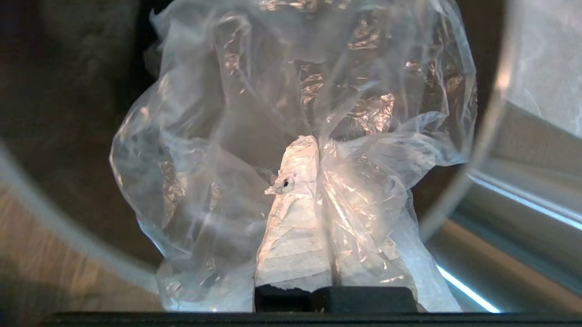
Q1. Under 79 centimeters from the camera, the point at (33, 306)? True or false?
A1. true

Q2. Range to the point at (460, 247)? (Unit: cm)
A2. 36.4 centimeters

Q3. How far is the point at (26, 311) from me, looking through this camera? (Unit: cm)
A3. 40.6 centimeters

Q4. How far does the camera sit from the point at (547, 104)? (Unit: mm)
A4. 573 millimeters

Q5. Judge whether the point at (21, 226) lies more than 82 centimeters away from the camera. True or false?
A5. false

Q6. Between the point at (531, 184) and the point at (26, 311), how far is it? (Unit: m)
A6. 0.669 meters

